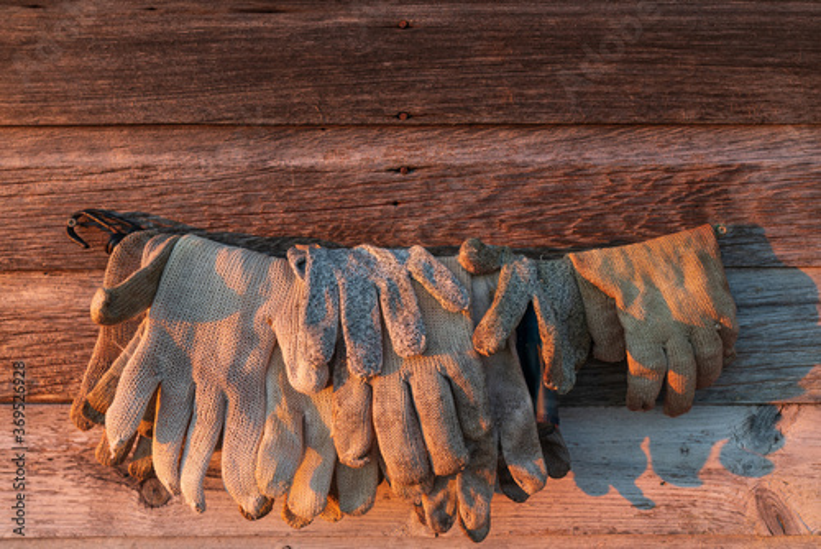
The actual length of the row of hanging glove is close to 0.500m.
From the viewpoint of this photo, the row of hanging glove is 0.547m away.
